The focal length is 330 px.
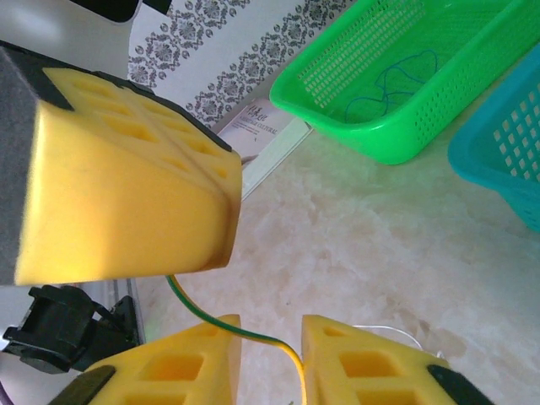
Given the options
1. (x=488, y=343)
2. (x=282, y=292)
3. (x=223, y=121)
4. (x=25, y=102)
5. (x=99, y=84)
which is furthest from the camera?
(x=223, y=121)

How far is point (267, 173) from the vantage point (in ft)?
1.760

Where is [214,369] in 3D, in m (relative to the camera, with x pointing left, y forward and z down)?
(0.011, 0.063, 0.031)

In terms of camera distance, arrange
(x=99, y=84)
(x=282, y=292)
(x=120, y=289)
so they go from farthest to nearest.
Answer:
(x=120, y=289) > (x=282, y=292) > (x=99, y=84)

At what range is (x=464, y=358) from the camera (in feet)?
0.823

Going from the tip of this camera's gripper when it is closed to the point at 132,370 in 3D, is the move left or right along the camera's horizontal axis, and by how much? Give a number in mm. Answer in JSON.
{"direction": "left", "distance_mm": 27}

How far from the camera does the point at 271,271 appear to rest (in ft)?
1.353

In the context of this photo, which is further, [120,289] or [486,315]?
[120,289]

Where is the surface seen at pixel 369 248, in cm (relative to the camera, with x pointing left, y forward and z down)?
(-10.7, 35.5, 4.5)

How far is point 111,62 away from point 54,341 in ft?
1.203

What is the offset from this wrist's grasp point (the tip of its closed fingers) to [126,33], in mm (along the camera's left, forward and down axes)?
(53, 27, -98)

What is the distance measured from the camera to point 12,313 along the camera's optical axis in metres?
0.356

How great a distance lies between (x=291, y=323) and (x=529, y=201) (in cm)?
24.2

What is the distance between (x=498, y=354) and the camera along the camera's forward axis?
241 millimetres

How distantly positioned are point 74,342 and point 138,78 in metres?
0.451

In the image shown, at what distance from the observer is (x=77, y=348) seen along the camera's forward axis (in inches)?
15.28

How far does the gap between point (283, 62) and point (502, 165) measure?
21.67 inches

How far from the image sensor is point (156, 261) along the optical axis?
0.202 feet

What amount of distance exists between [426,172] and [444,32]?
27.9 cm

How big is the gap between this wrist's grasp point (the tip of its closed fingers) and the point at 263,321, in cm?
29.5

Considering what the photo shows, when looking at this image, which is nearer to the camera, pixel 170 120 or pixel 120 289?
pixel 170 120

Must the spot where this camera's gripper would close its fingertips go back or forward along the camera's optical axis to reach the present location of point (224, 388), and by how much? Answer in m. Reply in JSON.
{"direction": "back", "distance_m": 0.033}

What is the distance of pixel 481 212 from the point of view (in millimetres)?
311

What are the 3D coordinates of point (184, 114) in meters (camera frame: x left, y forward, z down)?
(0.028, 0.110, -0.030)

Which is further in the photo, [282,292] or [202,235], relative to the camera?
[282,292]

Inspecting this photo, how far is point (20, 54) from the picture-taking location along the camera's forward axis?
8.1cm
